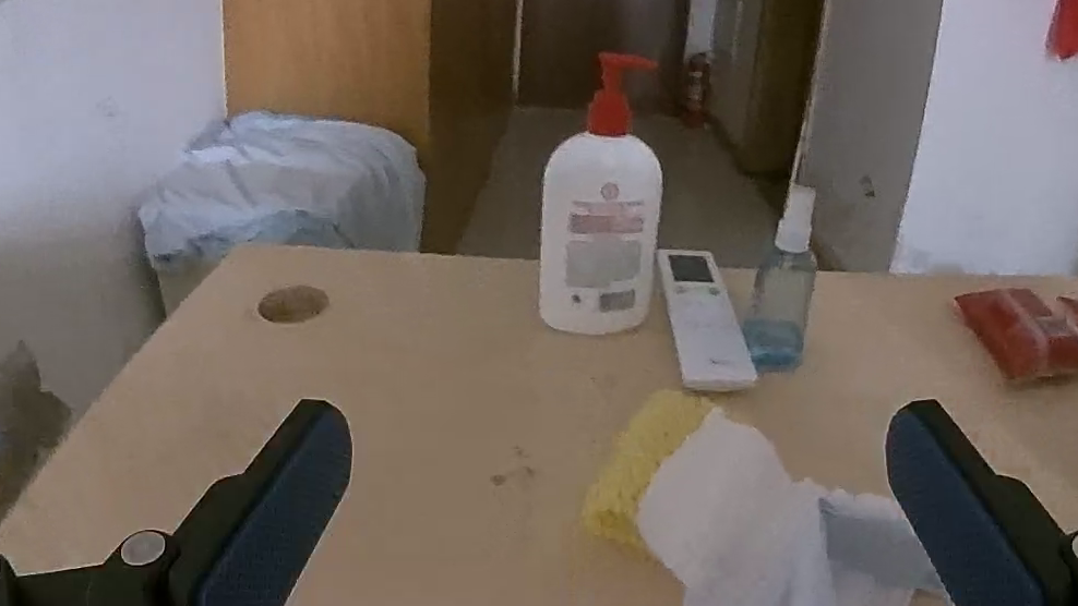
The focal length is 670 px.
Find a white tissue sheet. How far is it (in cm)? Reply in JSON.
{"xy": [739, 530], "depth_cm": 30.9}
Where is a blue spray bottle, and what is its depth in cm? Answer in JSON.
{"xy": [782, 301], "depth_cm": 43.8}
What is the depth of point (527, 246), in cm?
232.3
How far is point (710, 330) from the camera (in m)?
0.47
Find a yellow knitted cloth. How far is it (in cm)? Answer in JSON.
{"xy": [641, 464], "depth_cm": 32.0}
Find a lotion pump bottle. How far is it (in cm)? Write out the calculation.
Location: (602, 235)
Edge pixels: (595, 335), (608, 53)
Size in pixels = sqrt((608 - 595)^2 + (335 - 53)^2) = 282 px
Actual size ≈ 19.7 cm
Depth = focal length * actual size / size in pixels = 670 * 19.7 / 282 = 46.8 cm
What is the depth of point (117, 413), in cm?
32.6
